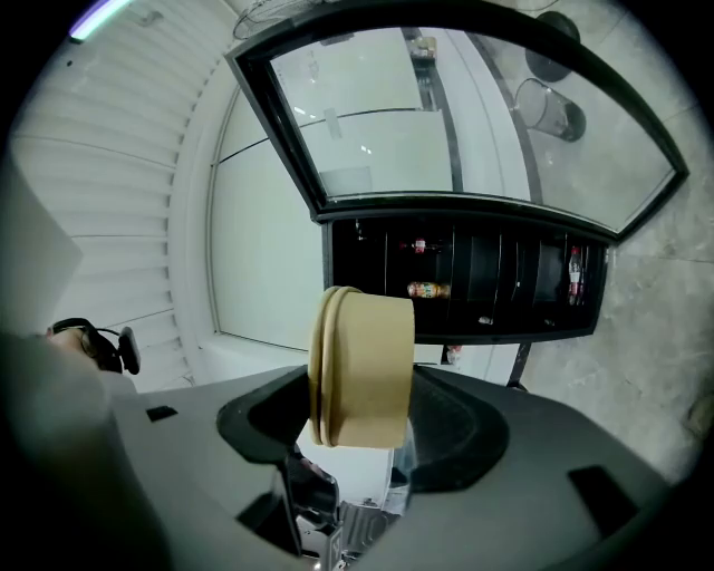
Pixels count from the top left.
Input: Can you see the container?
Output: Yes
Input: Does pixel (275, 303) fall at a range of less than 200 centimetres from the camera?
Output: Yes
